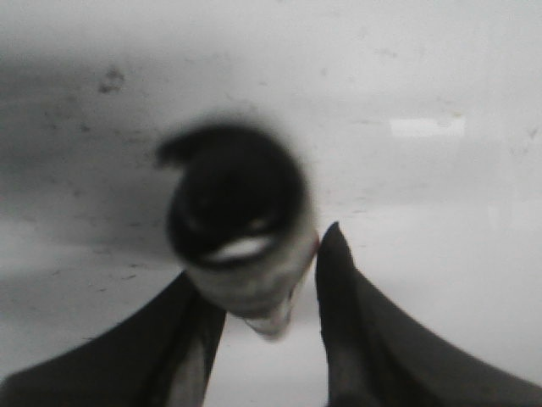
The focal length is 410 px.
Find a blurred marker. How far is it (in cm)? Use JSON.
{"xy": [232, 195], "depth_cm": 10.1}
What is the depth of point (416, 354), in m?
0.070
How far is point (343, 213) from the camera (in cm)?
12.9
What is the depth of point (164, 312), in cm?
8.5
